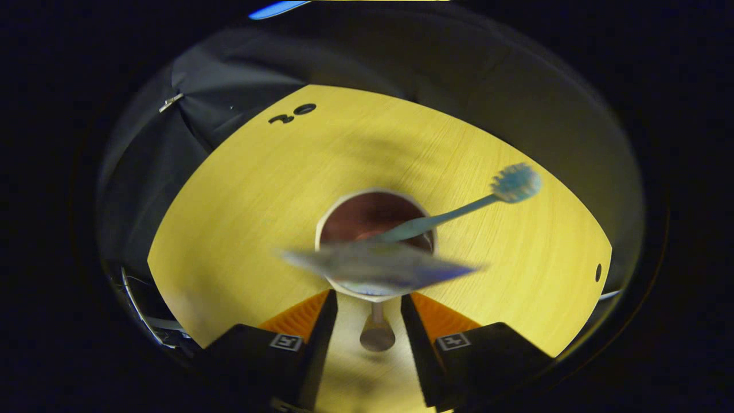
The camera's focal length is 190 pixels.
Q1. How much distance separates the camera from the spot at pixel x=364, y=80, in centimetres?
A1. 32.5 cm

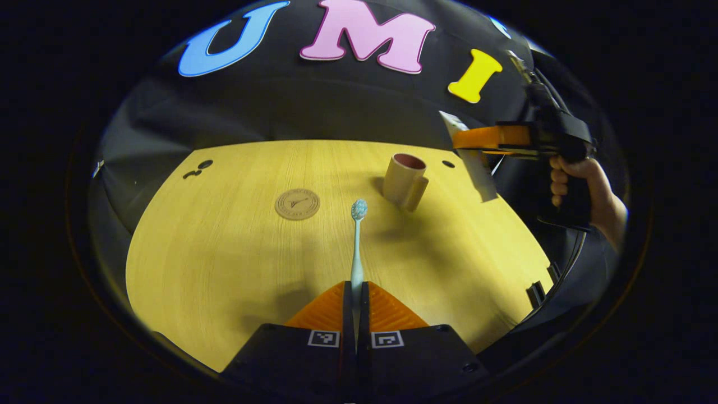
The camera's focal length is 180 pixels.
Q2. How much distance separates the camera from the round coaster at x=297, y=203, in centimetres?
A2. 32.2 cm

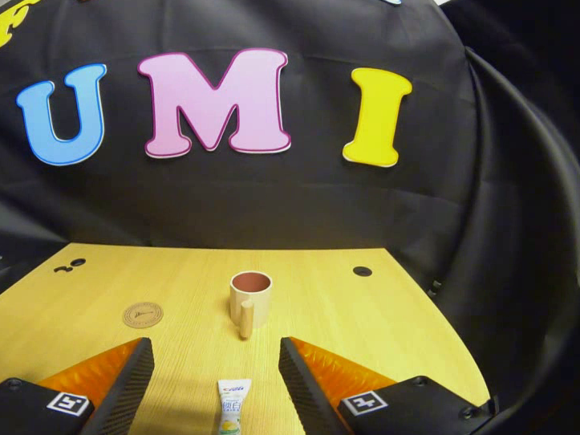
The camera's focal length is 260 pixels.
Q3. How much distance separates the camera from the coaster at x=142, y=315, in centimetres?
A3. 45.1 cm

